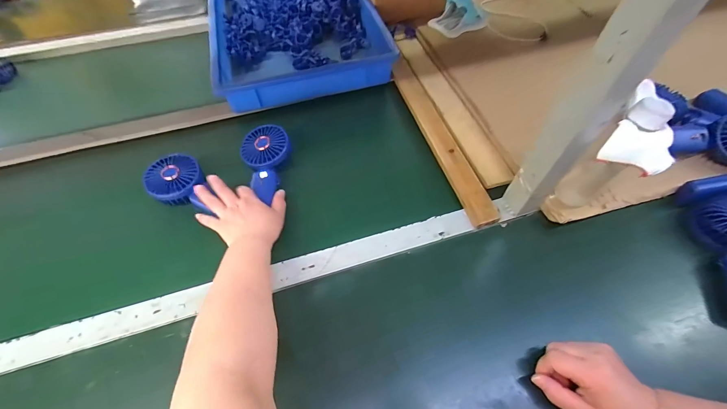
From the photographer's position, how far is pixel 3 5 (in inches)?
41.06

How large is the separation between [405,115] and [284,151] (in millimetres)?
268

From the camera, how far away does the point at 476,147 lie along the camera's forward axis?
22.64 inches

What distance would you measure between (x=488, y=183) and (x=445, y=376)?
1.130ft

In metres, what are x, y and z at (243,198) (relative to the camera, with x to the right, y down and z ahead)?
(-0.183, -0.009, 0.479)

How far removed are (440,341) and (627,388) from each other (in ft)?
0.938

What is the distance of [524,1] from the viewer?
1116 millimetres

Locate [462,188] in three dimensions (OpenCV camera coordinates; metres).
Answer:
(0.161, -0.027, 0.508)

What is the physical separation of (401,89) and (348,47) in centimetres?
19.9

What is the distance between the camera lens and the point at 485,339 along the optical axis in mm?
569

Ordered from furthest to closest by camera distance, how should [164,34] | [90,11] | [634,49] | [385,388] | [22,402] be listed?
1. [90,11]
2. [164,34]
3. [385,388]
4. [22,402]
5. [634,49]

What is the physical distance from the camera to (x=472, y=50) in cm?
78.5

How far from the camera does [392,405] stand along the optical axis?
0.566 meters

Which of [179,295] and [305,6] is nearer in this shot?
[179,295]

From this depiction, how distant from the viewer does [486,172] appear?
53.9 centimetres

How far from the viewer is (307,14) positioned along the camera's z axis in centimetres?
79.7

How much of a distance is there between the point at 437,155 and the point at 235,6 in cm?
75.8

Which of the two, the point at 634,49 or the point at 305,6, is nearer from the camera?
the point at 634,49

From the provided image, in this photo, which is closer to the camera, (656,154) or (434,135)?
(656,154)

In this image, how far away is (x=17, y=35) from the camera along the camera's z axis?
1097 millimetres

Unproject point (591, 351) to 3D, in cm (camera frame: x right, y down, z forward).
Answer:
(24.4, 15.7, 33.4)

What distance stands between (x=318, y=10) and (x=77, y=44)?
66.2 centimetres

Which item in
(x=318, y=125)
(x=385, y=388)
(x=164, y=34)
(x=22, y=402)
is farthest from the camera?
(x=164, y=34)
